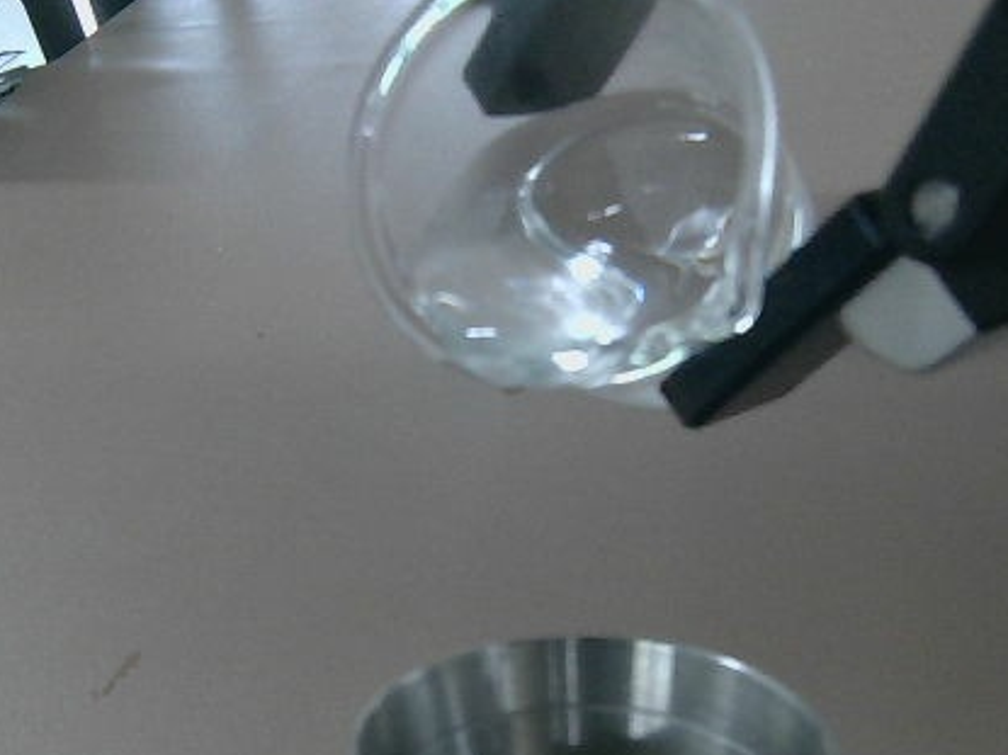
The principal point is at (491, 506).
Provide the 3D position vector of the cup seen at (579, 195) in the camera's frame, axes x right, y down, z forward, in mm.
(11, -38, 139)
